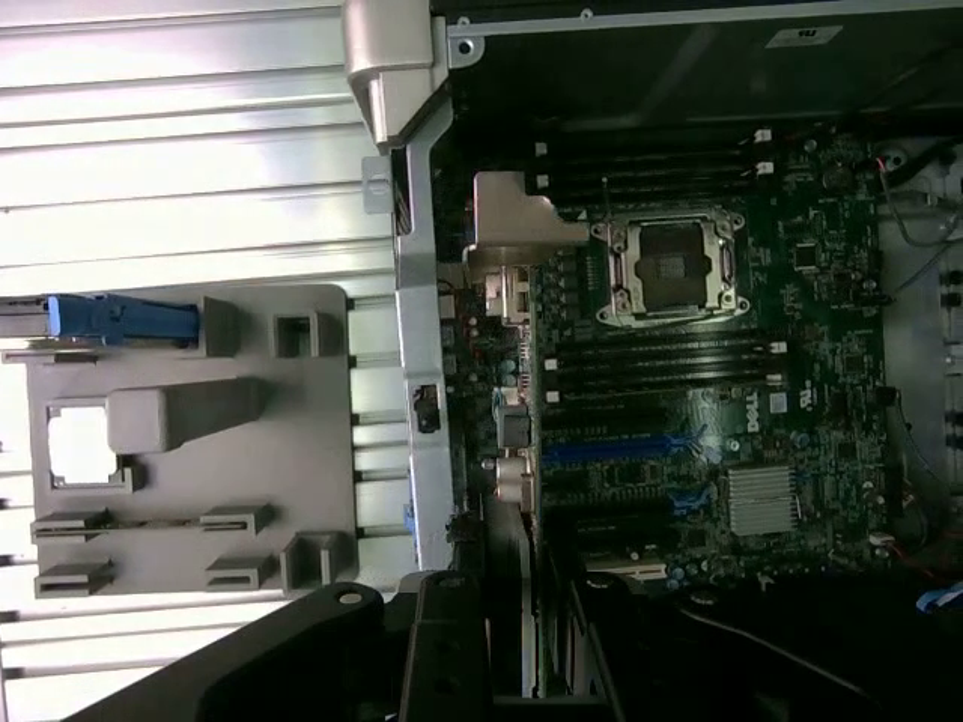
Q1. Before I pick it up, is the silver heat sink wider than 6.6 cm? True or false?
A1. False

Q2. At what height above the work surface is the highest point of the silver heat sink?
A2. 2.2 cm

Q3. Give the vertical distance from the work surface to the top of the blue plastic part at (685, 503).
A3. 2.7 cm

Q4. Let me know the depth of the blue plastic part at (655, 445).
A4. 39.2 cm

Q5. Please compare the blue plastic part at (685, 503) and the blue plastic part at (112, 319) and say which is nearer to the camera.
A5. The blue plastic part at (112, 319)

